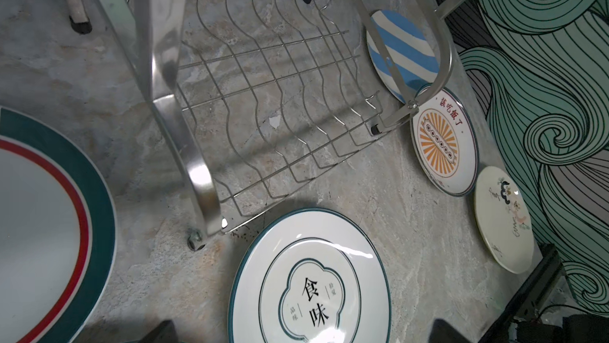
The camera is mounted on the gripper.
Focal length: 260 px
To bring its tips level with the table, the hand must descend 189 mm.
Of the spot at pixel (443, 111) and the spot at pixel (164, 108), the spot at pixel (164, 108) is higher.
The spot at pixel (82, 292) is 15 mm above the table.
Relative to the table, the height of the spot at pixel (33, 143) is 16 mm.
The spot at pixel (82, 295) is 16 mm above the table.
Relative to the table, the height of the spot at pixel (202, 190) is 141 mm.
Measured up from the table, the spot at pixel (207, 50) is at 0 mm.
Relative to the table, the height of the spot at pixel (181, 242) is 0 mm.
